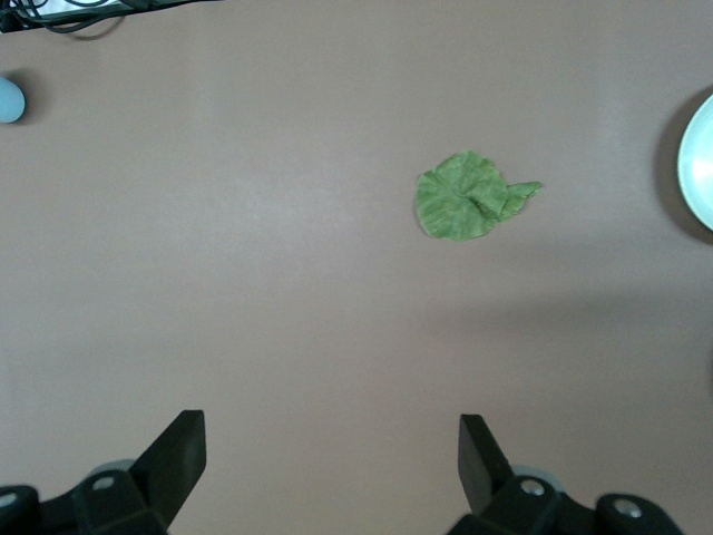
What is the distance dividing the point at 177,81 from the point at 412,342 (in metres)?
0.472

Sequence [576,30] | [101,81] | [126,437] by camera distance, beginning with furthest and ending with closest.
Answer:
1. [126,437]
2. [101,81]
3. [576,30]

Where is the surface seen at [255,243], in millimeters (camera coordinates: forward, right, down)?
(587, -142, -39)

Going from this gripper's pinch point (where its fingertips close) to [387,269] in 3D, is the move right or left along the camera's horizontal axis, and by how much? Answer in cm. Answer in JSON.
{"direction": "right", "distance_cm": 4.6}

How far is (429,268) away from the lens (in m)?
0.563

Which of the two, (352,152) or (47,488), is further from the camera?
(47,488)

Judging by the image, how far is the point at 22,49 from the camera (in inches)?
23.61

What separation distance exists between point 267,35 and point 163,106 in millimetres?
172

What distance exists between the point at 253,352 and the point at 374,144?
1.074 ft

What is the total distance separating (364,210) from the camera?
566 millimetres

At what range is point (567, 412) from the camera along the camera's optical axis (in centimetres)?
56.0

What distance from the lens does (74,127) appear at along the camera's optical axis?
602mm

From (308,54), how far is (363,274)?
0.295 metres

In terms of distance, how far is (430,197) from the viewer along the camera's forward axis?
0.552 metres

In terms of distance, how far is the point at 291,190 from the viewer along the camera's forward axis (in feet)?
1.885

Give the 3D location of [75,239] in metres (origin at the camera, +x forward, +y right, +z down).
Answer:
(0.618, -0.411, -0.048)

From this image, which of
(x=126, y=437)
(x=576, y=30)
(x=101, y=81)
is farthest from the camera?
(x=126, y=437)

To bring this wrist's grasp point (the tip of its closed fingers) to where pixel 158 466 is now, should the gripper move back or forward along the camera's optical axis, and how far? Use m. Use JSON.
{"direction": "back", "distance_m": 0.048}

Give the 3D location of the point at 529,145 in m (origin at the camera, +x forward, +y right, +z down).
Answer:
(0.535, 0.211, -0.158)

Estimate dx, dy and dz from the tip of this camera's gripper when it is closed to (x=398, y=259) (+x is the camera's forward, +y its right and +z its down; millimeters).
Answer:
(403, 60, -79)

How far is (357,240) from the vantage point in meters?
0.571

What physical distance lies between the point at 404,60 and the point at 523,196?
0.226 metres

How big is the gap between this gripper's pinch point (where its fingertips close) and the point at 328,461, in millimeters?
487

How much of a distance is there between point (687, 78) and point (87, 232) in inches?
31.67

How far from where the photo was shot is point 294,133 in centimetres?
56.7

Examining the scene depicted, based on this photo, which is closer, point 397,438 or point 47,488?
point 397,438

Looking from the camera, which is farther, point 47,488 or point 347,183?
point 47,488
